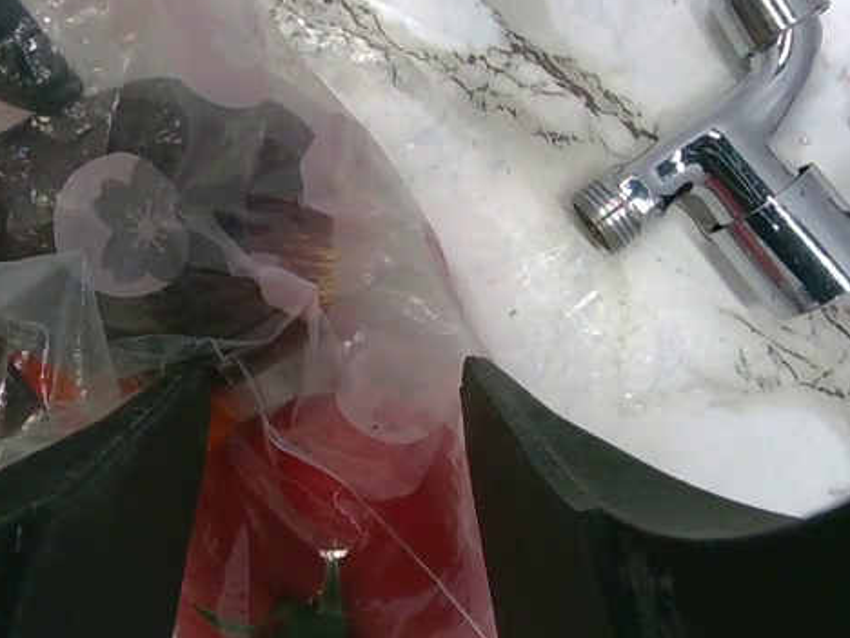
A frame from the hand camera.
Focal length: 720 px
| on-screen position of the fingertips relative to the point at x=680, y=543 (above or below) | Above. |
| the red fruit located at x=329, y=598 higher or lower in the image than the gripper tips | Lower. |
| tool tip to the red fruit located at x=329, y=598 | 4.4 centimetres. |
